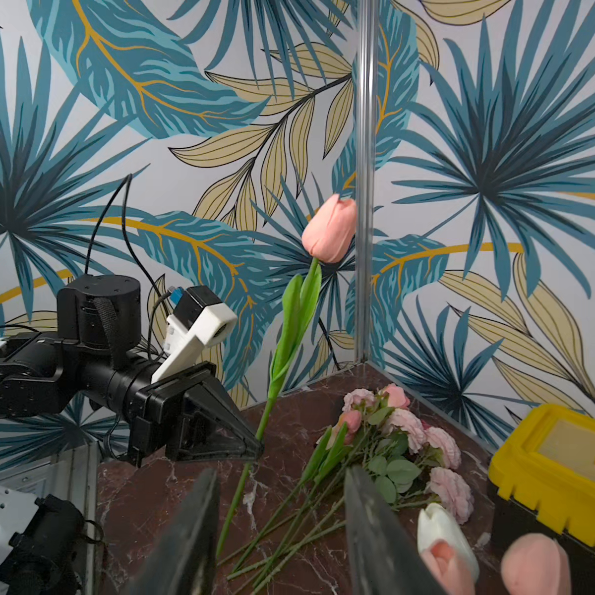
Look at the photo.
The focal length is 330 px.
Before I do anything, I need to know how wide the pink tulip located at (329,232) is.
=> About 3 cm.
distance from the pink tulip located at (329,232) to the white tulip located at (439,525)?
=> About 20 cm.
